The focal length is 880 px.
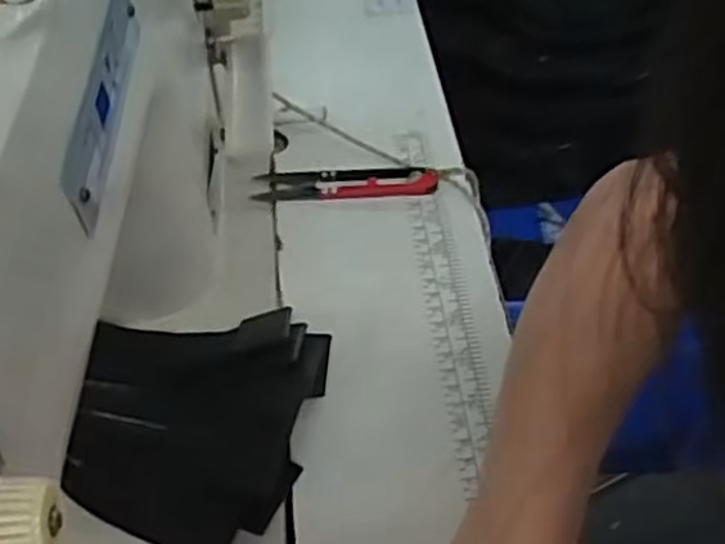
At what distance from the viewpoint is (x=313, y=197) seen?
508mm

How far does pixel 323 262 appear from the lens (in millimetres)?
469

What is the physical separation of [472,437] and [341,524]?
7.1cm

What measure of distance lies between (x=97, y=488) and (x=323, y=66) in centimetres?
39.1

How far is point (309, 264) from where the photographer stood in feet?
1.534

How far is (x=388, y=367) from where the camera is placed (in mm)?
419

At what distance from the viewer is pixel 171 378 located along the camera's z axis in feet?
1.306

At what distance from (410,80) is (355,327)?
330 mm

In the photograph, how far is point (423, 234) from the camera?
486mm

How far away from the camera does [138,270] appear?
424mm

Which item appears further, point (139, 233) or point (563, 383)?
point (139, 233)

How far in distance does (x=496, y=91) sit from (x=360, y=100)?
13.2 centimetres

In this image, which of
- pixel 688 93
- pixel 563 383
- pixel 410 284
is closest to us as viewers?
pixel 563 383

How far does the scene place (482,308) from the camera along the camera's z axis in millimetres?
446

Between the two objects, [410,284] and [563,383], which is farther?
[410,284]

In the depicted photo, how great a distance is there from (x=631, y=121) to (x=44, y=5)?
2.330ft

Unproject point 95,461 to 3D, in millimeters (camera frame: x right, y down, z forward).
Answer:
(-113, 80, 378)

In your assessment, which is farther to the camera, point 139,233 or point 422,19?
point 422,19

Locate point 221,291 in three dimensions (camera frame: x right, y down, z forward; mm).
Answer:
(-73, 10, 458)

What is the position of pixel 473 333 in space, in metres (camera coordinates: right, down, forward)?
(0.055, 0.031, 0.436)

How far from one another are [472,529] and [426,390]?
10.8cm

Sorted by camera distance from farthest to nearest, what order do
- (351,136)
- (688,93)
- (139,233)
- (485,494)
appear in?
(688,93) > (351,136) > (139,233) > (485,494)

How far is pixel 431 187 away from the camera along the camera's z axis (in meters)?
0.507
